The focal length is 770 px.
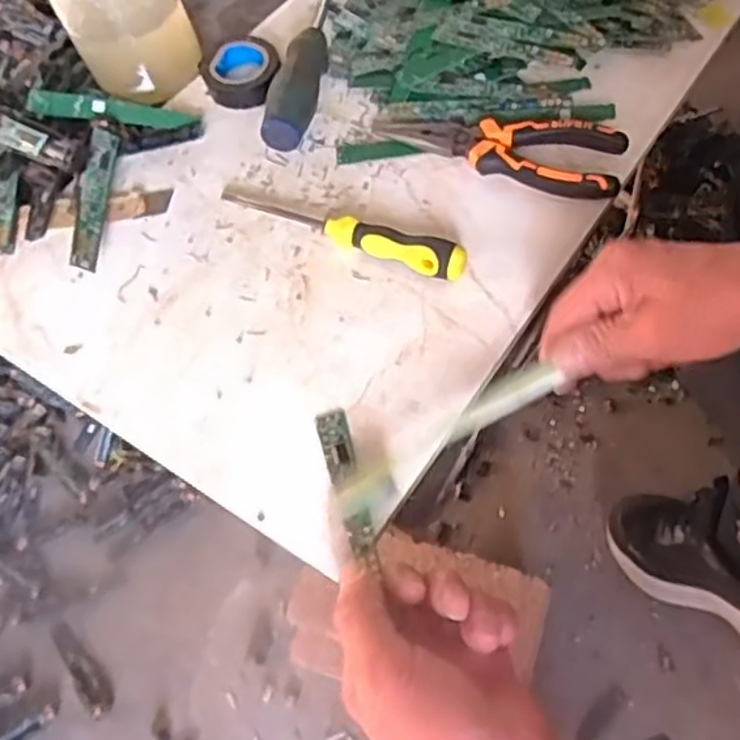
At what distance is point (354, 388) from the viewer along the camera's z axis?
417 mm

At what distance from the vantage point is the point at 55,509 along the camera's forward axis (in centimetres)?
87.1

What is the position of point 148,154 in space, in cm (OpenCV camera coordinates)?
(-13.5, -13.8, 50.9)

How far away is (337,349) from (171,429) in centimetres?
9.3

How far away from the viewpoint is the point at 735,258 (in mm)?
334

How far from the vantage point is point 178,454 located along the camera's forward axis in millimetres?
411

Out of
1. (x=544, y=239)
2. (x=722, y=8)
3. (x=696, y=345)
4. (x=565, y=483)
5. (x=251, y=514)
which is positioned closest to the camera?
(x=696, y=345)

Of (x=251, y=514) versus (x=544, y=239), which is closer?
(x=251, y=514)

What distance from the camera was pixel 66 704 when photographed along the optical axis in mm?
785

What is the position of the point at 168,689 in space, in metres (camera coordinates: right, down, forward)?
(-0.177, 0.292, 0.776)

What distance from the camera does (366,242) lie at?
444 millimetres

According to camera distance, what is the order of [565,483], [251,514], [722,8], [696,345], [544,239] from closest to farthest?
[696,345] < [251,514] < [544,239] < [722,8] < [565,483]

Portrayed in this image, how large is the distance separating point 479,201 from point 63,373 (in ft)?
0.821

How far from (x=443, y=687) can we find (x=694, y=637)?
52.9 cm

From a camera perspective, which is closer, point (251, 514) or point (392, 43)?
point (251, 514)

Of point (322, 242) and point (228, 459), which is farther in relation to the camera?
point (322, 242)

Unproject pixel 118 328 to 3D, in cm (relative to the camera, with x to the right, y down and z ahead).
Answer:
(-13.3, -2.5, 45.3)

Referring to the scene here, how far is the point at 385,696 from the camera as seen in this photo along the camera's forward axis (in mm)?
302

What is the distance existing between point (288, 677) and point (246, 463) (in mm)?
454

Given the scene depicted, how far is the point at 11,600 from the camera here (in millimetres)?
839

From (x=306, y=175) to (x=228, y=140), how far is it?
61mm

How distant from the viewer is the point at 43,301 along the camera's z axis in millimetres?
463

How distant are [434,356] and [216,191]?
18.2cm
